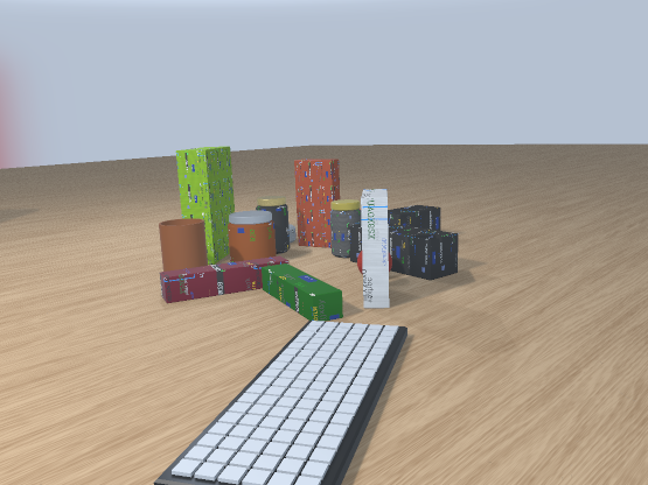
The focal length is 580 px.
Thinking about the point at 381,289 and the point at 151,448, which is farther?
the point at 381,289

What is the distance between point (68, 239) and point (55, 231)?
16.3 cm

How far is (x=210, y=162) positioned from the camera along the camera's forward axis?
1.13 metres

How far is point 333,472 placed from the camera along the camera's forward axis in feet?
1.39

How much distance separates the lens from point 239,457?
44.3 cm

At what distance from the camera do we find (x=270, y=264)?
3.162 feet

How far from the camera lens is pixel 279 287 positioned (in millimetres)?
884

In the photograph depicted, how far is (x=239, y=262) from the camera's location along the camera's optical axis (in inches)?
38.26

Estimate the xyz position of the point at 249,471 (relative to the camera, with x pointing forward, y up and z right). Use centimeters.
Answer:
(42.4, -16.8, -5.5)

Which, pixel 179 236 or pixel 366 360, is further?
pixel 179 236

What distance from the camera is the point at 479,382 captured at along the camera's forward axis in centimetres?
59.0

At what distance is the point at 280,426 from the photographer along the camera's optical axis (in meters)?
0.49

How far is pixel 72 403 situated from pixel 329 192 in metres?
0.75

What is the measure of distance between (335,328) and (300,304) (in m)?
0.11

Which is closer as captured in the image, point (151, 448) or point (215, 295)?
point (151, 448)

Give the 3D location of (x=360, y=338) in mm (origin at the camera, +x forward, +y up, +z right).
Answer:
(685, -114, 43)

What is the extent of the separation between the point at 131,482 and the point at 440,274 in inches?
25.78
